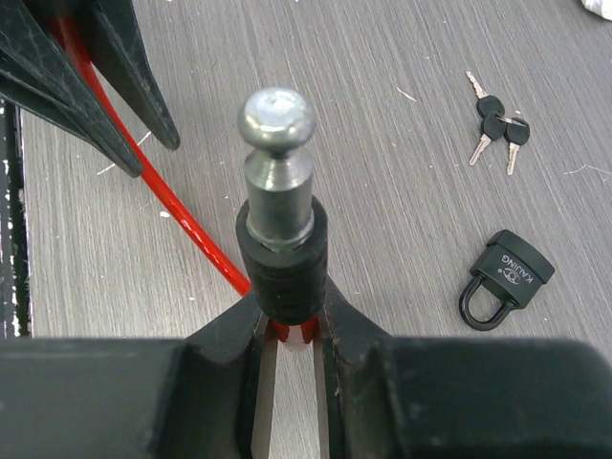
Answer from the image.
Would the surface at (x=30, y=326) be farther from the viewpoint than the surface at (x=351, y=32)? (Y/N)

N

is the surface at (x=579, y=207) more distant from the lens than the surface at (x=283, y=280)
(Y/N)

Y

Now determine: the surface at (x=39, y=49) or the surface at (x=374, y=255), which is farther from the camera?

surface at (x=374, y=255)

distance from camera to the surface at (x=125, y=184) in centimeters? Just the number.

33.9

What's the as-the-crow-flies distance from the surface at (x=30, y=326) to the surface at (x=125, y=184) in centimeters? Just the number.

14.0

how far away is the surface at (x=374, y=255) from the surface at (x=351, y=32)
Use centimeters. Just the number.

24.7

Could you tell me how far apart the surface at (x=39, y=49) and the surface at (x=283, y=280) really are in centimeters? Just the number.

14.2

